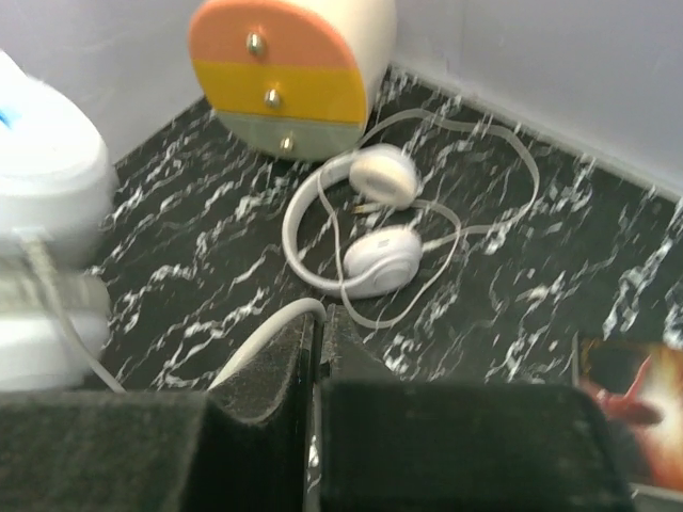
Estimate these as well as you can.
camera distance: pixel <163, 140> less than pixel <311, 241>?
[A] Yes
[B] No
[B]
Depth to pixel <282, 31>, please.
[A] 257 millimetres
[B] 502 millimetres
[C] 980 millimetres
[B]
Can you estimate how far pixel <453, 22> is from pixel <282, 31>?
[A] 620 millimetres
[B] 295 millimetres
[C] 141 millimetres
[B]
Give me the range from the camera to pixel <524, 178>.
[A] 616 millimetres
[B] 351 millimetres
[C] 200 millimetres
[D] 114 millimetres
[A]
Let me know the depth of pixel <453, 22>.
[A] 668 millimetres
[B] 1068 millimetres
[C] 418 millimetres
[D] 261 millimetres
[A]
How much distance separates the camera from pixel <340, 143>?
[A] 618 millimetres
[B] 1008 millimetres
[A]
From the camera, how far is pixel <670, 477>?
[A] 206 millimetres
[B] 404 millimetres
[B]
